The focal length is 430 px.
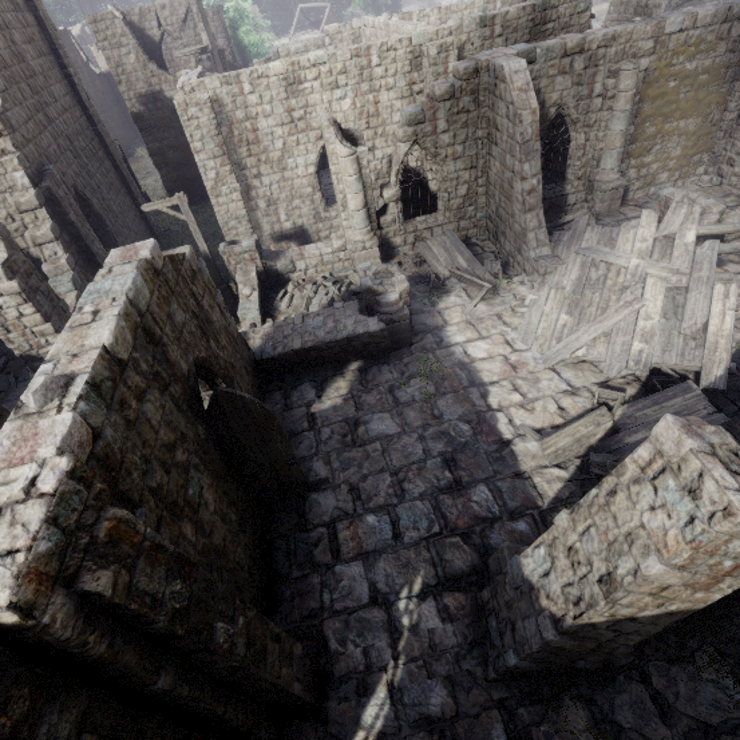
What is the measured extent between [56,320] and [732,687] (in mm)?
16358

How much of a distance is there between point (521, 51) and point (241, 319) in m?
12.7

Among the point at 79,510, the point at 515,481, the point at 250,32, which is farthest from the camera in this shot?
the point at 250,32

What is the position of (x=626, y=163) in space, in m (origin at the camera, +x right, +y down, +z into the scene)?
(10.24, -8.20, 17.15)

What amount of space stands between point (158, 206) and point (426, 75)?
1148 centimetres

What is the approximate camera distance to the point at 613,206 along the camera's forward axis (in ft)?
57.1

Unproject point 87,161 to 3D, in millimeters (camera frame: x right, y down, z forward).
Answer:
(-12547, -9248, 19045)

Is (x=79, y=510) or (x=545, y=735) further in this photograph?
(x=545, y=735)

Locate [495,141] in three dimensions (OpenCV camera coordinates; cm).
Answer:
(428, -779, 1466)

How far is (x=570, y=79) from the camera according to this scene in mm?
14783

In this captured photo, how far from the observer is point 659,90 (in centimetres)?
1556

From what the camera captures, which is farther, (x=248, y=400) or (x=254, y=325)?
(x=254, y=325)

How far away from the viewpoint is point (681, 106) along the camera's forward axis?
16081mm

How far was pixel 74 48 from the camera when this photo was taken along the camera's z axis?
3987 centimetres

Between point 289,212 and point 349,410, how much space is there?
11581 millimetres

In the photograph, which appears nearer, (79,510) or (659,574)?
(79,510)

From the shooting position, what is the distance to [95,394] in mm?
4614

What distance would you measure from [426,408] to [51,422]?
8636mm

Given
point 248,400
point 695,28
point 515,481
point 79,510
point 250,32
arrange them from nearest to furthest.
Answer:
point 79,510 → point 248,400 → point 515,481 → point 695,28 → point 250,32

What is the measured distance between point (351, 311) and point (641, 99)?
1355 cm

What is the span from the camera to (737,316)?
12100mm

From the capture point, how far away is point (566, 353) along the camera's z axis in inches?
463

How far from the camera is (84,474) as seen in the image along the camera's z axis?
3.75m
